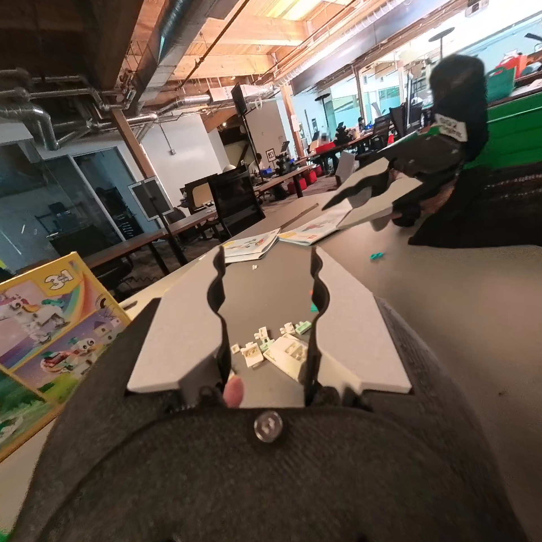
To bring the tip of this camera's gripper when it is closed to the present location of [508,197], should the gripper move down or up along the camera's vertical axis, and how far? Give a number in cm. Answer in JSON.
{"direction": "up", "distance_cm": 6.5}

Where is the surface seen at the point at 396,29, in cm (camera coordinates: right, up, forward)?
(251.2, 482.5, 454.3)

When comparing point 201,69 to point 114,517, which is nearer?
point 114,517

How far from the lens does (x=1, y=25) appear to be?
8.033 feet

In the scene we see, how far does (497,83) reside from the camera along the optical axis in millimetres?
2703

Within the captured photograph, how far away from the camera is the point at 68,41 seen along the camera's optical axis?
3151 mm

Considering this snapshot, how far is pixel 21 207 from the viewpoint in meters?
4.23

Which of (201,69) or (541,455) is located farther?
(201,69)

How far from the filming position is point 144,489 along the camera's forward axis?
0.04m

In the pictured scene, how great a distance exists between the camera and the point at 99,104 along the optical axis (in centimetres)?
372.4

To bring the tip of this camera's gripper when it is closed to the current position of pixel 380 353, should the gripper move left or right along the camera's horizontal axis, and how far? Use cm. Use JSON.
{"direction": "right", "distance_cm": 3.4}

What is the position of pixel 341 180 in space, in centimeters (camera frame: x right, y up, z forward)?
(146.3, 187.8, 470.5)

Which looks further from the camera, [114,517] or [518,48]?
[518,48]

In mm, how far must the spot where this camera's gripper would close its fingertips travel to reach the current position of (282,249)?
306

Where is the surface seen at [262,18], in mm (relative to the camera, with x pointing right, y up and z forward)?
(-175, 4974, 4474)

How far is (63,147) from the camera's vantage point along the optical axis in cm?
448.6

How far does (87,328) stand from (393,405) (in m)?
0.32

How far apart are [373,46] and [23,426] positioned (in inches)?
285.59

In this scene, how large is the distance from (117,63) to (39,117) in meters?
1.42

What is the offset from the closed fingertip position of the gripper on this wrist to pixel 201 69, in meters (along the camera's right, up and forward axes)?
(-1.520, 4.378, 4.794)

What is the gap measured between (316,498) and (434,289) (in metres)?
0.24

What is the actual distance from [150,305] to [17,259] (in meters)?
6.18

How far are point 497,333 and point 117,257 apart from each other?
2.26 m

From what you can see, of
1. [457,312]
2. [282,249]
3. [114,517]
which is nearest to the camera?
[114,517]

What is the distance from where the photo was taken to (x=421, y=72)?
4.78 metres

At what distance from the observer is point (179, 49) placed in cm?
302.5

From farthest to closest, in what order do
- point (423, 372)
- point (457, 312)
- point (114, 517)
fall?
point (457, 312) → point (423, 372) → point (114, 517)
